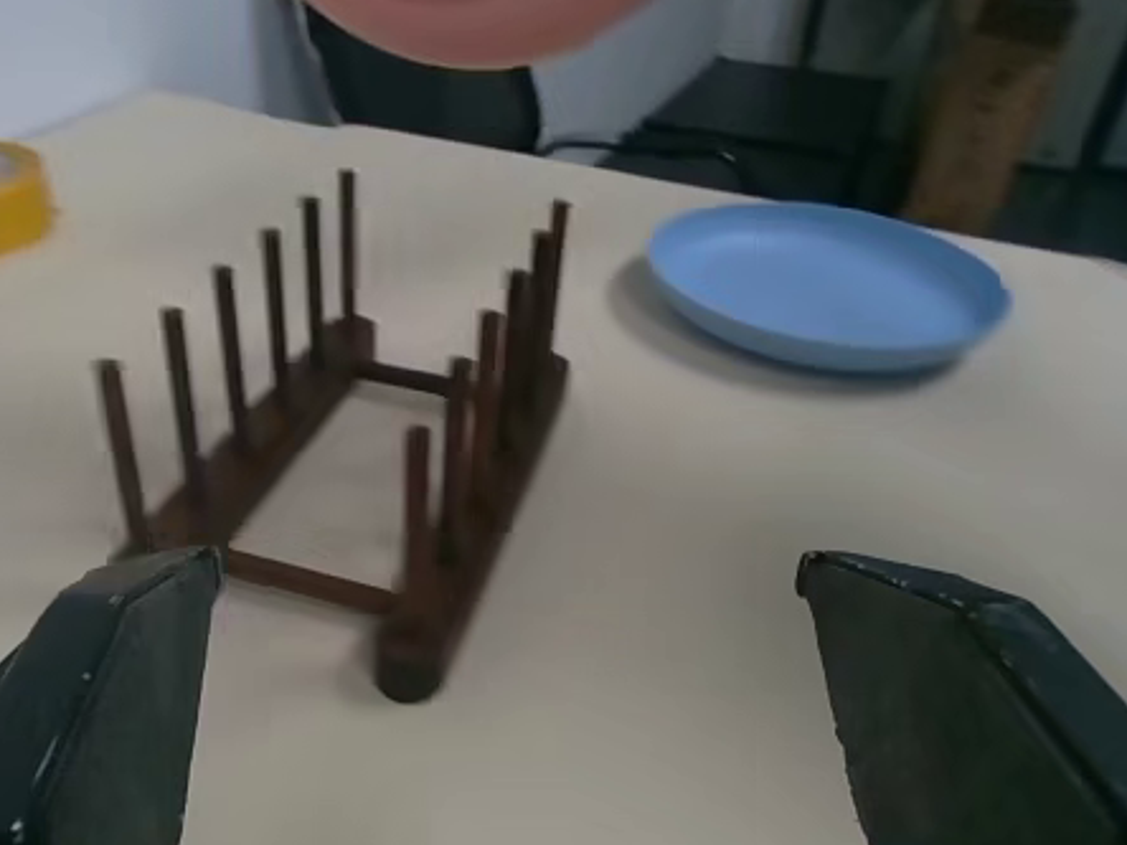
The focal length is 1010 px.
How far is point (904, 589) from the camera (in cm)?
8.5
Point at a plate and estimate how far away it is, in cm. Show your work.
Location: (818, 288)
Opposite edges: (652, 263), (1006, 313)
Span in the image = sqrt((1006 - 652)**2 + (313 - 263)**2) = 358 px
Physical span ~ 17.5 cm
Depth = focal length * physical span / span in the image = 1010 * 17.5 / 358 = 49.4 cm
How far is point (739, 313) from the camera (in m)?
0.51
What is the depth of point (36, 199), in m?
0.56
